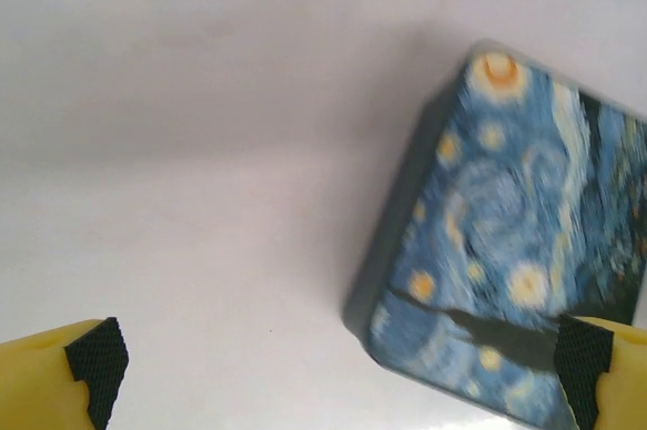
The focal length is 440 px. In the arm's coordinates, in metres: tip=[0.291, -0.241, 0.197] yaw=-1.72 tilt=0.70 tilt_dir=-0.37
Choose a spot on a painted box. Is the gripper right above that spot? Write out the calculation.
Painted box: at (531, 256)
Going straight down, the gripper lands at: (287, 294)
Offset right in the image ≈ 0.115 m
Offset up in the image ≈ 0.020 m
Image right, in the arm's axes = (cos(yaw), sin(yaw)) = (cos(-1.72), sin(-1.72)) = (-0.149, -0.989)
Image up, in the arm's axes = (-sin(yaw), cos(yaw)) = (0.989, -0.149)
Move = offset right × image right + offset up × image up = 0.115 × (-0.149, -0.989) + 0.020 × (0.989, -0.149) = (0.003, -0.117) m
Target = tip + move = (0.291, -0.241) + (0.003, -0.117) = (0.294, -0.358) m
Length of the move = √(0.003² + (-0.117)²) = 0.117 m
Lined up (within 0.02 m)? 0.117 ≥ 0.02, so no
